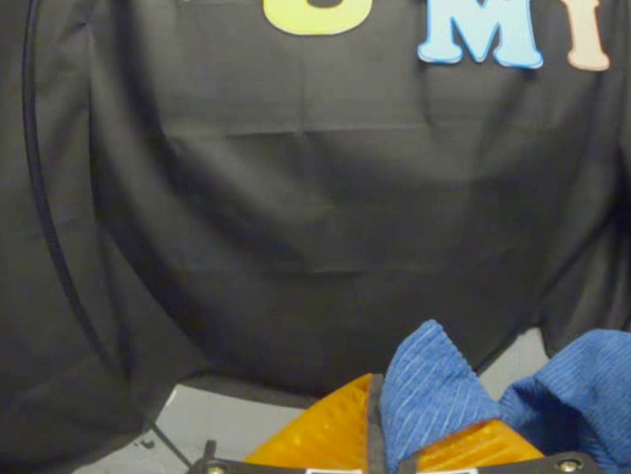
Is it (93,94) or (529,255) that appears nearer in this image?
(93,94)

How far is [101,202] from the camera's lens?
2.902 ft

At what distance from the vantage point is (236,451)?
93.7 cm

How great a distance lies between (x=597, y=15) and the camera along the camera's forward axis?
822mm

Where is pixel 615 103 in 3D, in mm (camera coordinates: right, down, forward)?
(968, -460, 918)

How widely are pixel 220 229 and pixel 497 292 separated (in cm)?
81.1

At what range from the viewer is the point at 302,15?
2.738 ft

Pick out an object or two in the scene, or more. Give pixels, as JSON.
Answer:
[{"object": "blue cloth", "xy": [579, 402]}]

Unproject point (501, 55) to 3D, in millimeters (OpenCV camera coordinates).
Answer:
(496, -550, 861)

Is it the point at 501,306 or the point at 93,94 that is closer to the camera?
the point at 93,94

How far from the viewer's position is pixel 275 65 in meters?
0.837

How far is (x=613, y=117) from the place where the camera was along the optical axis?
0.934 metres

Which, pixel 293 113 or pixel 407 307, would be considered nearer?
pixel 293 113

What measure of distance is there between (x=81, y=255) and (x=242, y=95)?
0.570m

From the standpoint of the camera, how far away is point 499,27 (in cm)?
84.0

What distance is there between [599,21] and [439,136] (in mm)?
786

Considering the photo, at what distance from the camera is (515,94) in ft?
2.896

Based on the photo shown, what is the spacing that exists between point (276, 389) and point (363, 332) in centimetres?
36.1
